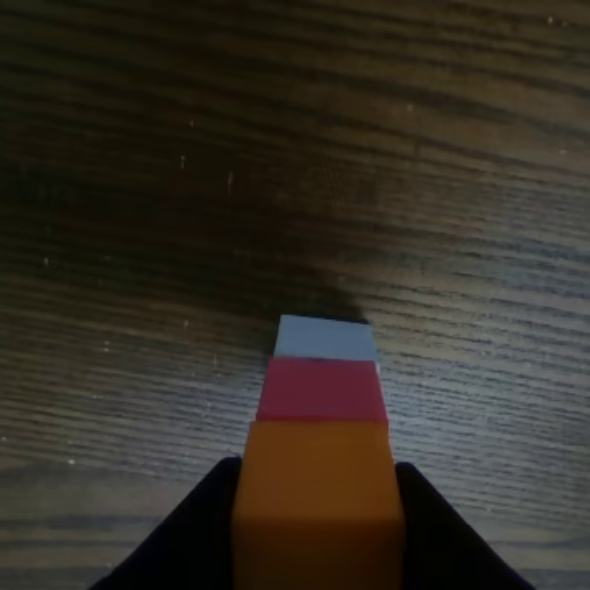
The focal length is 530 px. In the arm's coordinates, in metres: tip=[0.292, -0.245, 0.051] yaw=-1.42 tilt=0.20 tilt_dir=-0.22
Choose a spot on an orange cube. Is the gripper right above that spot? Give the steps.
Orange cube: pixel (313, 502)
Where the gripper would land: (310, 492)
Gap right in the image ≈ 0.001 m
Gap up in the image ≈ 0.011 m
Image right, in the arm's axes = (cos(yaw), sin(yaw)) = (cos(-1.42), sin(-1.42)) = (0.150, -0.989)
Image up, in the arm's axes = (-sin(yaw), cos(yaw)) = (0.989, 0.150)
Move = gap right · image right + gap up · image up = 0.001 · (0.150, -0.989) + 0.011 · (0.989, 0.150) = (0.011, 0.001) m
New position = tip + move = (0.292, -0.245) + (0.011, 0.001) = (0.303, -0.244) m
Distance to move = √(0.011² + 0.001²) = 0.011 m
Lined up (within 0.02 m)? 0.011 < 0.02, so yes
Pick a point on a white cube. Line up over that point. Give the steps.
White cube: pixel (328, 338)
Where the gripper would land: (310, 492)
Gap right in the image ≈ 0.005 m
Gap up in the image ≈ 0.011 m
Image right, in the arm's axes = (cos(yaw), sin(yaw)) = (cos(-1.42), sin(-1.42)) = (0.150, -0.989)
Image up, in the arm's axes = (-sin(yaw), cos(yaw)) = (0.989, 0.150)
Move = gap right · image right + gap up · image up = 0.005 · (0.150, -0.989) + 0.011 · (0.989, 0.150) = (0.012, -0.003) m
New position = tip + move = (0.292, -0.245) + (0.012, -0.003) = (0.304, -0.248) m
Distance to move = √(0.012² + (-0.003)²) = 0.012 m
Already lined up (within 0.02 m)? 0.012 < 0.02, so yes
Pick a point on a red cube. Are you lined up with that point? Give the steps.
Red cube: pixel (322, 394)
Where the gripper would land: (310, 492)
Gap right in the image ≈ 0.003 m
Gap up in the image ≈ 0.012 m
Image right, in the arm's axes = (cos(yaw), sin(yaw)) = (cos(-1.42), sin(-1.42)) = (0.150, -0.989)
Image up, in the arm's axes = (-sin(yaw), cos(yaw)) = (0.989, 0.150)
Move = gap right · image right + gap up · image up = 0.003 · (0.150, -0.989) + 0.012 · (0.989, 0.150) = (0.012, -0.001) m
New position = tip + move = (0.292, -0.245) + (0.012, -0.001) = (0.304, -0.246) m
Distance to move = √(0.012² + (-0.001)²) = 0.012 m
Lined up (within 0.02 m)? 0.012 < 0.02, so yes
